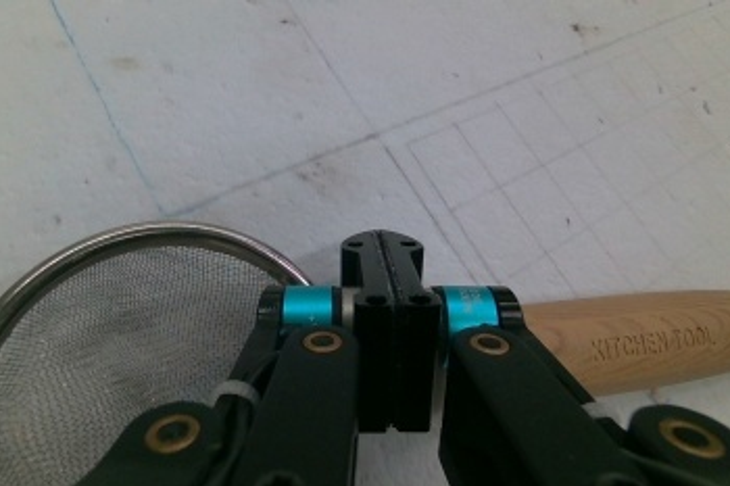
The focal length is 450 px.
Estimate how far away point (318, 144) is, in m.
0.127
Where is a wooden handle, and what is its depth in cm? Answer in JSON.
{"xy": [639, 341], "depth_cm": 9.6}
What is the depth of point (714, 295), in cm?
11.4
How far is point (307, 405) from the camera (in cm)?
5.5
